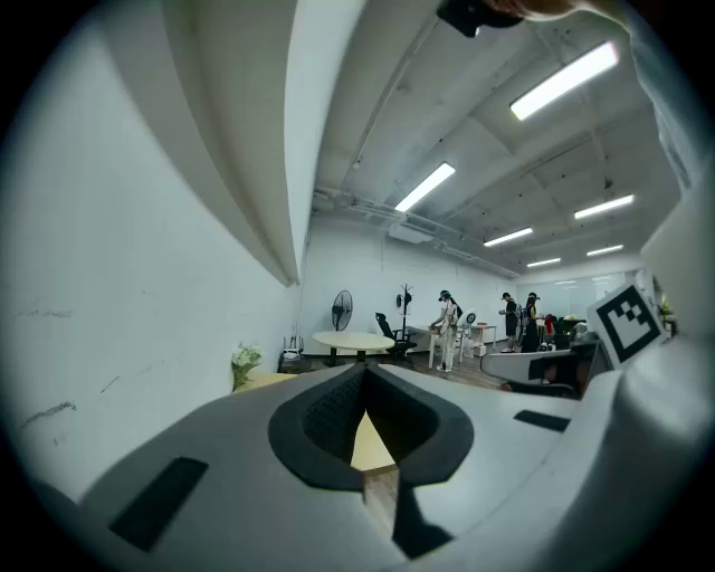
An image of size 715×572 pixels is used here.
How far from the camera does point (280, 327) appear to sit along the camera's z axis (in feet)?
6.848

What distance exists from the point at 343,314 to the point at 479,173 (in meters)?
3.542

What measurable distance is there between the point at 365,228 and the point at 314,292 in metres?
1.908

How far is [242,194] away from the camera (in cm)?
44.7

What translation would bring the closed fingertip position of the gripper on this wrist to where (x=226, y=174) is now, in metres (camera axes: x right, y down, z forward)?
(-0.344, -0.332, 0.205)

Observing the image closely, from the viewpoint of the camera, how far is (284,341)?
2.488m

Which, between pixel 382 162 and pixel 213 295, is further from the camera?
pixel 382 162

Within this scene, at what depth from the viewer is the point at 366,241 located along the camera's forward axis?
3.848 meters

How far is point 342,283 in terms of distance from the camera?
3.542 metres

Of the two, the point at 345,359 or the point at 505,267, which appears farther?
the point at 505,267

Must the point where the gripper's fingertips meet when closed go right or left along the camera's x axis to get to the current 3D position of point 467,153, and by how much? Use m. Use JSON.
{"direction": "right", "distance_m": 1.580}

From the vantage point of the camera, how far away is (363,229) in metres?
3.854

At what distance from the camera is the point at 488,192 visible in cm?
262.0

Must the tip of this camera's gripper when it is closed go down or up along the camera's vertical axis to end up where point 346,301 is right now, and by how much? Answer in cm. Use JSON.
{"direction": "down", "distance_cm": 27.1}

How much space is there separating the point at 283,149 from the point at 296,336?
126.95 inches

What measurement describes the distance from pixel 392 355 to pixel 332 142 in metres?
4.003

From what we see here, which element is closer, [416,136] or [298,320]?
[416,136]

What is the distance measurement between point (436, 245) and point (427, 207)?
1.101 m

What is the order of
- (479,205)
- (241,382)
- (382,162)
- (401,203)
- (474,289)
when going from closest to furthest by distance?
(241,382) → (382,162) → (401,203) → (479,205) → (474,289)

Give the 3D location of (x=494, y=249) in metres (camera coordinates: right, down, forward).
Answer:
(4.645, -1.215, 4.859)

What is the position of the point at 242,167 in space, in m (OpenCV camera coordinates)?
(-0.312, -0.317, 0.345)

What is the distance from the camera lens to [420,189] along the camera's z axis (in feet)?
7.054

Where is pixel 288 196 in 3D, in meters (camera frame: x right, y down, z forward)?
(-0.234, -0.294, 0.497)

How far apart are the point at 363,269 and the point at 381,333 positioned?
148.9cm

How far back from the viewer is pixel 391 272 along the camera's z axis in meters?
3.965

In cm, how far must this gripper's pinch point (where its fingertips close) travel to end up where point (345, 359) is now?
351.5

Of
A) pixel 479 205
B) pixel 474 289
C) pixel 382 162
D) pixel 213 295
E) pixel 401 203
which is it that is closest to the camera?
pixel 213 295
